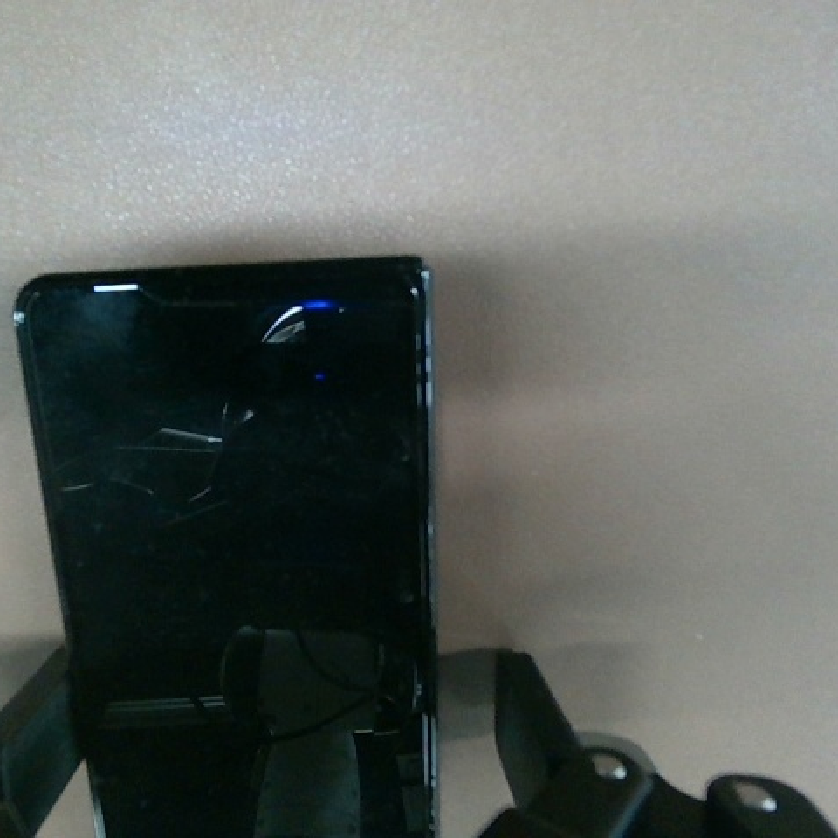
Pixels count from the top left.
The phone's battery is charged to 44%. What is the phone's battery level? The phone's battery is at 44%.
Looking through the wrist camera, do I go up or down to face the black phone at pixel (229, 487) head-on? Up
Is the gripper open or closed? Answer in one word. Open
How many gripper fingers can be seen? Two gripper fingers
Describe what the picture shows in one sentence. A black phone with a glossy, reflective screen lies on a plain beige surface, with a dark gripper finger on either side of its lower part.
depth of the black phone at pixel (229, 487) ~12.4 cm
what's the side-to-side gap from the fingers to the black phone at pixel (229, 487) 1.1 cm left
